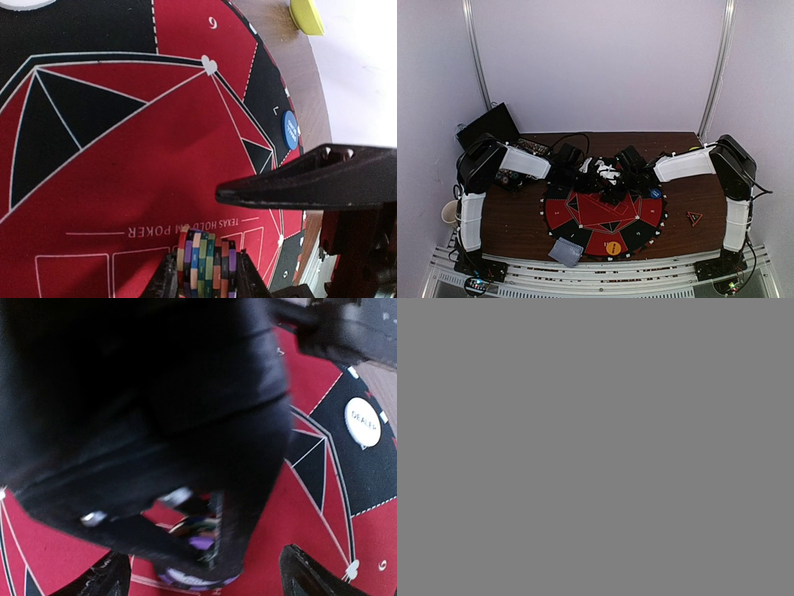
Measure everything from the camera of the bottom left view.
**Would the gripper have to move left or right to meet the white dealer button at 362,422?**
From what I can see, right.

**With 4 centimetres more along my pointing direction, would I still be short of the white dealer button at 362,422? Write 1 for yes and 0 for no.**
1

